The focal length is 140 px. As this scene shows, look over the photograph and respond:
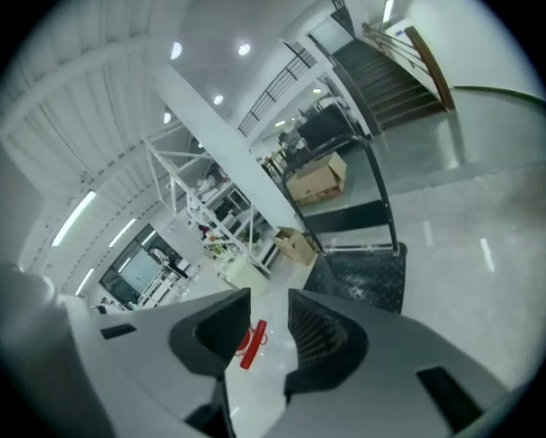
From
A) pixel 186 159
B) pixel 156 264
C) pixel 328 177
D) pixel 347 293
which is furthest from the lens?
pixel 156 264

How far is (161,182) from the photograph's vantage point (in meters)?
1.71

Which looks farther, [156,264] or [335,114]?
[156,264]

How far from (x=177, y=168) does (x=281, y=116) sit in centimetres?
727.7

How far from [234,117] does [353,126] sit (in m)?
7.78

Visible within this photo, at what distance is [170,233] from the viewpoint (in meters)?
4.62

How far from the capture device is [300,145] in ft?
9.33

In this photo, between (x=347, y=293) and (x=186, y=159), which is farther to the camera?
(x=186, y=159)

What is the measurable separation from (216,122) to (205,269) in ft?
11.90

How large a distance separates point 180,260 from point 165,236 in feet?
3.66

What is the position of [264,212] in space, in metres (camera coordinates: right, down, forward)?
(-0.098, -0.073, 1.465)

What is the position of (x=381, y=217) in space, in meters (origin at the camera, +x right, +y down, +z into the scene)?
(0.495, -0.009, 0.526)

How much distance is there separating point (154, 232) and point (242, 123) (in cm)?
727.5

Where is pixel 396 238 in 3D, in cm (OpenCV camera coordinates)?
(62.2, 9.3, 54.8)

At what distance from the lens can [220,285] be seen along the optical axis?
230.5cm

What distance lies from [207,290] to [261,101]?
26.280 ft

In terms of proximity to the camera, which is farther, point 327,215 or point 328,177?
point 328,177

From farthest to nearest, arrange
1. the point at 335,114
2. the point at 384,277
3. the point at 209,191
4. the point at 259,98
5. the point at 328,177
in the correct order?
the point at 259,98 → the point at 335,114 → the point at 209,191 → the point at 328,177 → the point at 384,277

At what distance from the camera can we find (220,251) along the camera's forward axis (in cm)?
269.2

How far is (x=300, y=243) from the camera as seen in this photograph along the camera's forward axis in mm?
1185

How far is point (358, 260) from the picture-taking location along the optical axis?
734mm

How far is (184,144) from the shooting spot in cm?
145.8

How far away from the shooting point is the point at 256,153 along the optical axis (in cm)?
758.3
